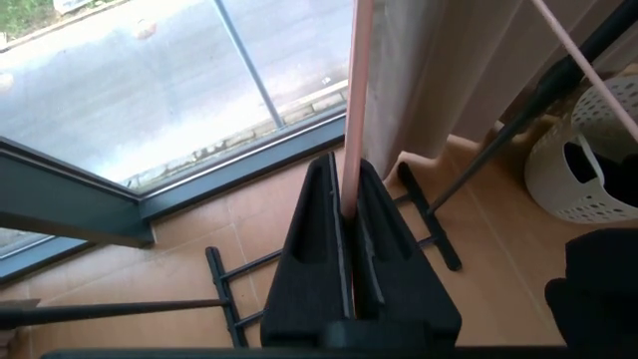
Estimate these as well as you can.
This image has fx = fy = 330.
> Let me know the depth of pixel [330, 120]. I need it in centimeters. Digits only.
124.2
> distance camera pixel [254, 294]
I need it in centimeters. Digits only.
109.0
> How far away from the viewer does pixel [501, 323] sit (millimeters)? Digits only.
979
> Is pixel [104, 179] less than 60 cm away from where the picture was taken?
no
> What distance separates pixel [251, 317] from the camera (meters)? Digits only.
1.053
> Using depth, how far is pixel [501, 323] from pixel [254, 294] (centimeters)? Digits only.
78.2
